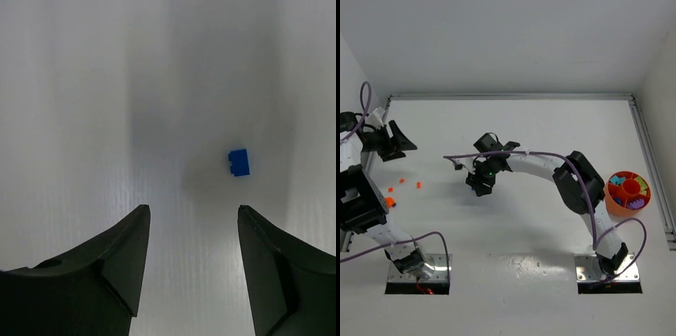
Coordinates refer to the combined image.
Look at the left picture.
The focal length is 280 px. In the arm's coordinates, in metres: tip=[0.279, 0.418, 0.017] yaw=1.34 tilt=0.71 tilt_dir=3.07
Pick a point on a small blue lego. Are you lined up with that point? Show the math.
Small blue lego: pixel (239, 162)
Going straight down, the gripper lands at: (200, 197)
Offset right in the image ≈ 0.024 m
Offset up in the image ≈ 0.023 m
Image right, in the arm's axes = (cos(yaw), sin(yaw)) = (cos(1.34), sin(1.34)) = (0.229, 0.973)
Image up, in the arm's axes = (-sin(yaw), cos(yaw)) = (-0.973, 0.229)
Move = offset right × image right + offset up × image up = 0.024 × (0.229, 0.973) + 0.023 × (-0.973, 0.229) = (-0.017, 0.029) m
New position = tip + move = (0.279, 0.418) + (-0.017, 0.029) = (0.262, 0.447) m
Distance to move = √((-0.017)² + 0.029²) = 0.034 m
Lined up (within 0.02 m)? 0.034 ≥ 0.02, so no
